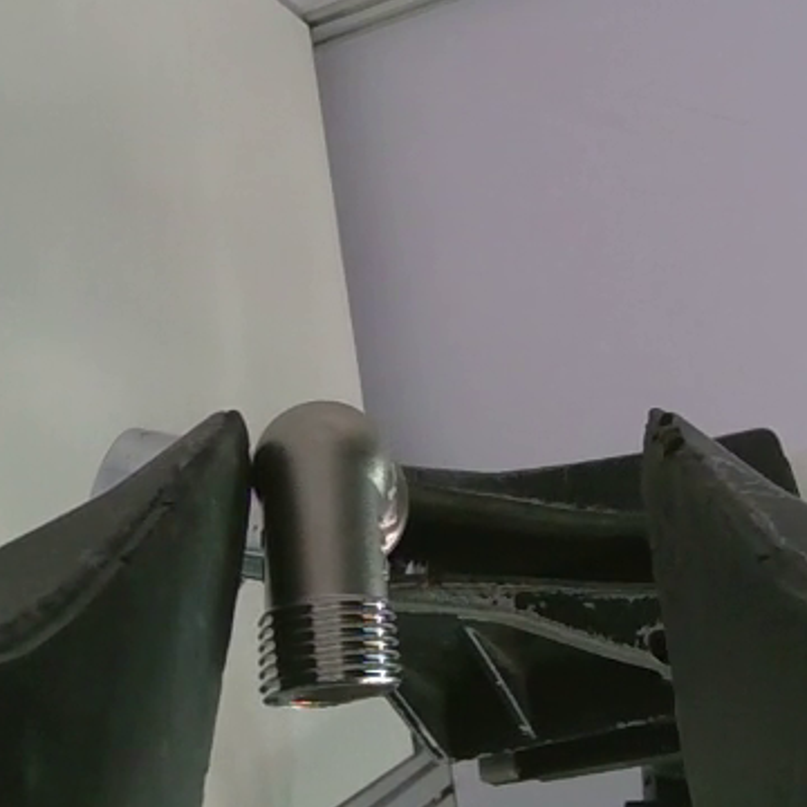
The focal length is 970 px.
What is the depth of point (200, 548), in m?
0.115
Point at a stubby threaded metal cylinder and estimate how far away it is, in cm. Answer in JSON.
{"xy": [330, 485], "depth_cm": 14.2}
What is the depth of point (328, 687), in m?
0.129
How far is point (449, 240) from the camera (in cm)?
96.2
